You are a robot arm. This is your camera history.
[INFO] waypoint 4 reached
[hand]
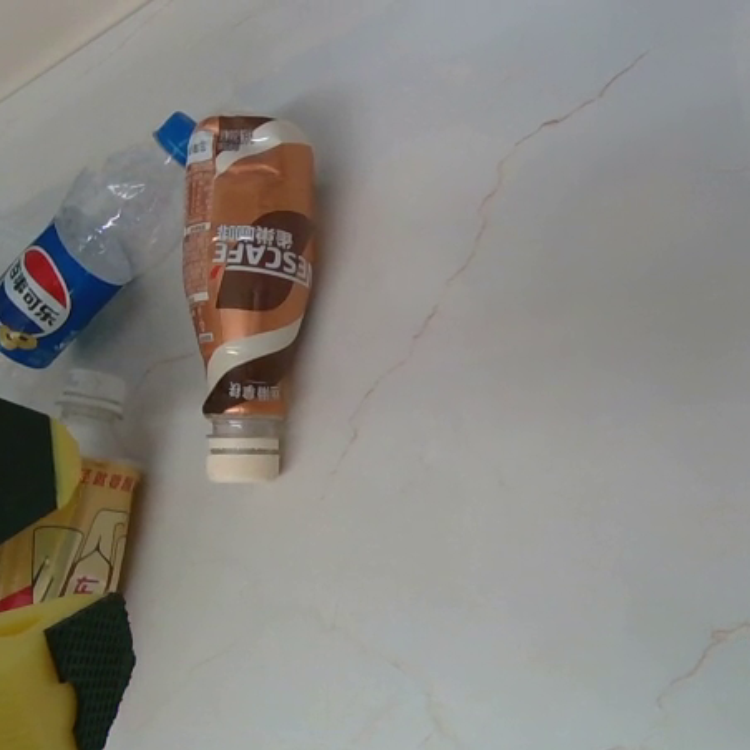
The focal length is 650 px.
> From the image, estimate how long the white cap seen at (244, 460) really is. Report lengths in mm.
approximately 31 mm
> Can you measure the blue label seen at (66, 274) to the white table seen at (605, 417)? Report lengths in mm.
approximately 299 mm
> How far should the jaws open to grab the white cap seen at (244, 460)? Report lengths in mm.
approximately 19 mm
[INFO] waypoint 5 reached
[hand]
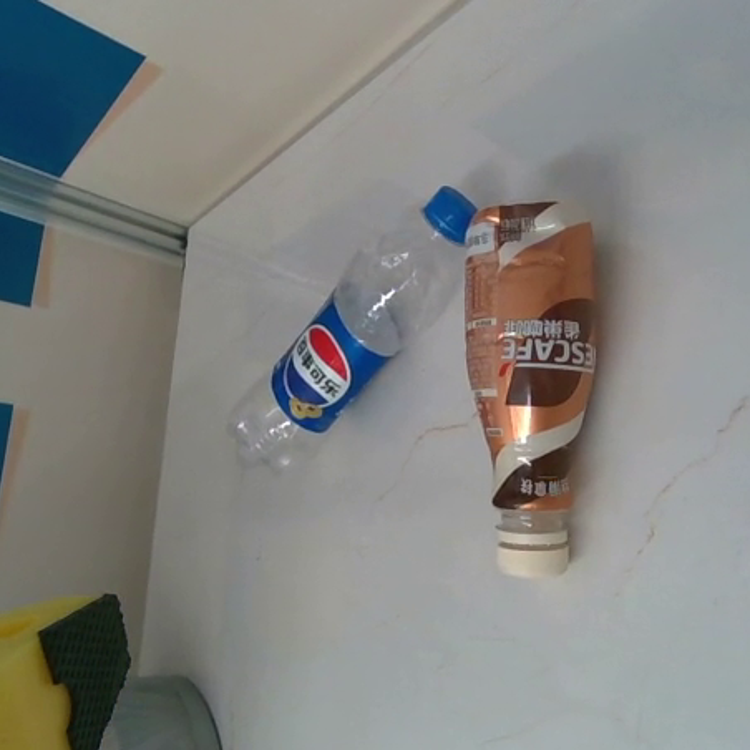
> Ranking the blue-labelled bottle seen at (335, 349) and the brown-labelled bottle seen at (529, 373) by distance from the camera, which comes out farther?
the blue-labelled bottle
